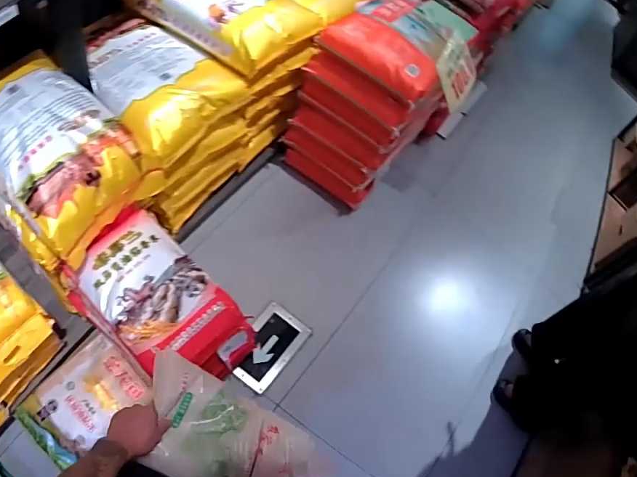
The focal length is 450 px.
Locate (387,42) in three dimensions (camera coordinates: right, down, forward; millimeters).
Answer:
(218, -603, 1268)

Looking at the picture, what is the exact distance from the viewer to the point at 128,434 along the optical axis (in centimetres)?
57.0

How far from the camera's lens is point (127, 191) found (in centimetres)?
106.5

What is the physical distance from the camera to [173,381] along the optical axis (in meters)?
0.71

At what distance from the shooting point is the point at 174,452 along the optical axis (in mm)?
647

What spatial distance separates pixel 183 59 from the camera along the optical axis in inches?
48.57

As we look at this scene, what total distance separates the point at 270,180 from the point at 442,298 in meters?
0.84

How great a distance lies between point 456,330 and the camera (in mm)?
1671

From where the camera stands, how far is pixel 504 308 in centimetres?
177.4

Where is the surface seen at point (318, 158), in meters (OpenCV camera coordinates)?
(0.004, -0.305, 1.681)

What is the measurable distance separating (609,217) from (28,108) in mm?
2566

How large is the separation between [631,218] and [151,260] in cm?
217.9

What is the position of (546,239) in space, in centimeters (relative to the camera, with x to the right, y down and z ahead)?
(112.2, -1.7, 199.7)

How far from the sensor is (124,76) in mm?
1172

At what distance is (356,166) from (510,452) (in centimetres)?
122.9

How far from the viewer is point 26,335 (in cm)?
97.4
